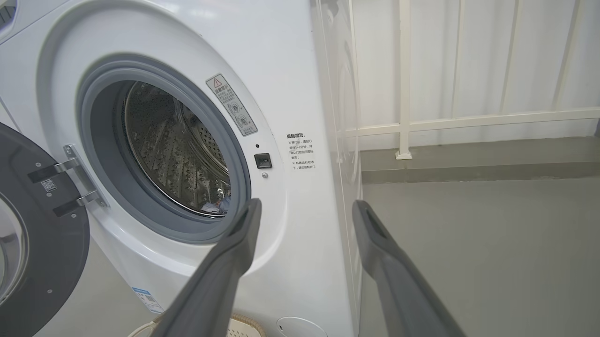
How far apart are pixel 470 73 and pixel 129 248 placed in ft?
3.880

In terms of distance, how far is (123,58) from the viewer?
29.0cm

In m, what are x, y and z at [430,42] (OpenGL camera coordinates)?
(0.480, 0.471, -0.827)

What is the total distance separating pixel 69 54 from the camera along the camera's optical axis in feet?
1.010

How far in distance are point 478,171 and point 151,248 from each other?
44.06 inches

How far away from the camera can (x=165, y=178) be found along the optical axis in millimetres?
567

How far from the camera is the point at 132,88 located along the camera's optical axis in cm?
39.6

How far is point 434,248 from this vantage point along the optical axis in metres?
0.668

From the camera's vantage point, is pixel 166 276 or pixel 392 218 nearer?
pixel 166 276

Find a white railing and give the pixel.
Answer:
(491,119)

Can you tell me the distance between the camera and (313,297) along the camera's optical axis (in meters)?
0.385

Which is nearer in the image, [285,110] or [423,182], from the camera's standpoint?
[285,110]

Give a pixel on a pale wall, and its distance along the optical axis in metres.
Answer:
(539, 56), 0.752 metres

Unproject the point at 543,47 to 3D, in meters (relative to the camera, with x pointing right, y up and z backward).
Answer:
(0.839, 0.426, -0.736)

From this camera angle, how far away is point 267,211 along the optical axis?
1.138 feet

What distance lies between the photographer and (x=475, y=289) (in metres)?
0.533

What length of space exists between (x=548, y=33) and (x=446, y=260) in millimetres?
839

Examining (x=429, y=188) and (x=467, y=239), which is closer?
(x=467, y=239)

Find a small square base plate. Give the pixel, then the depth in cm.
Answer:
[402,156], 100.2 cm

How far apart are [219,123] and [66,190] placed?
1.156ft
